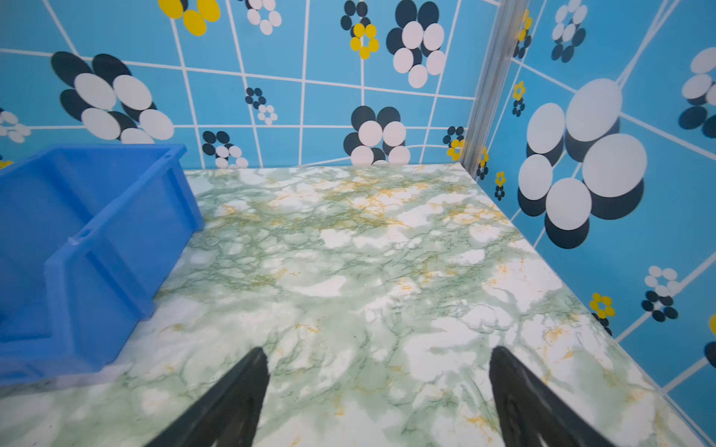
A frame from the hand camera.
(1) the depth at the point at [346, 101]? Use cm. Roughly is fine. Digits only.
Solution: 53
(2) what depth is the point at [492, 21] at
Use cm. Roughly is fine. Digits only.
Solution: 50
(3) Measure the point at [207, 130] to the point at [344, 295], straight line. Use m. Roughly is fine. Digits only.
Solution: 0.45
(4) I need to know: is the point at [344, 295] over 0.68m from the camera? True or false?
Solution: False.
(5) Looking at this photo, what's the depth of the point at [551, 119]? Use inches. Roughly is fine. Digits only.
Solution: 16
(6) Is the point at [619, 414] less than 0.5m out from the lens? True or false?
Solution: True.
